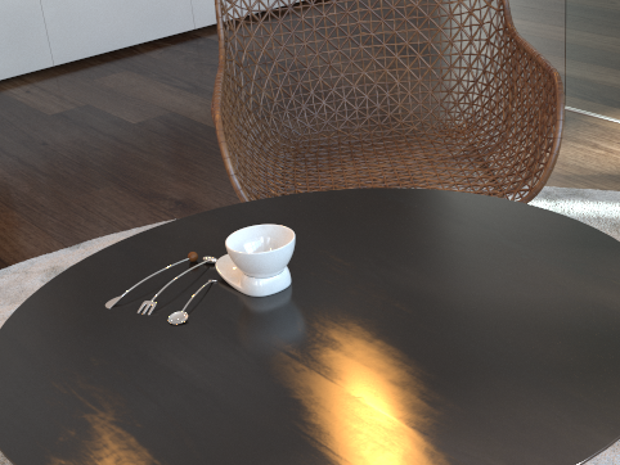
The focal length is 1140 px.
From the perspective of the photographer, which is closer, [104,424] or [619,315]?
[104,424]

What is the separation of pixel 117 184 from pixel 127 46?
1.60m

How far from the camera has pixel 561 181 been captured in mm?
2969

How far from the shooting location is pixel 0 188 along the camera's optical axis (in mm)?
3347

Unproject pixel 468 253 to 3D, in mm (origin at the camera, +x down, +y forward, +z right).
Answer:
(29, 1534, 214)

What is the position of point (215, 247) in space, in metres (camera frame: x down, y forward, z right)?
(0.02, 1.64, -0.14)

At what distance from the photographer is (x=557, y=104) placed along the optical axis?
229 cm

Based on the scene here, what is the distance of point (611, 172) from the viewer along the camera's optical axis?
2992 mm

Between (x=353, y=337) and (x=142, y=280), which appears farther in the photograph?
(x=142, y=280)

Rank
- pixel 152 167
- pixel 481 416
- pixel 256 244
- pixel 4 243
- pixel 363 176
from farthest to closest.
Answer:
pixel 152 167, pixel 4 243, pixel 363 176, pixel 256 244, pixel 481 416

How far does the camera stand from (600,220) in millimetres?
2697

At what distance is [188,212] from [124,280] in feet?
4.83

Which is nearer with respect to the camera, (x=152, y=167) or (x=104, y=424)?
(x=104, y=424)

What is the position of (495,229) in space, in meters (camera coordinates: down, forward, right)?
(0.00, 1.60, 0.26)

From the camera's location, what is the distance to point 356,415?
3.93ft

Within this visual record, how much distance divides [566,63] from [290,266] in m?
2.12

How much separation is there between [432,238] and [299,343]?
1.07 feet

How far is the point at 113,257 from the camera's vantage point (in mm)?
1640

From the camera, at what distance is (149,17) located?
467 centimetres

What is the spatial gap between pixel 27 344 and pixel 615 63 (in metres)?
2.31

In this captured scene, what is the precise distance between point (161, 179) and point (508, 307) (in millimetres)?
2026

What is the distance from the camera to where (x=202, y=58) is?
445 cm

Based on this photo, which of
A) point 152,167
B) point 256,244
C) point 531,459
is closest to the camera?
point 531,459
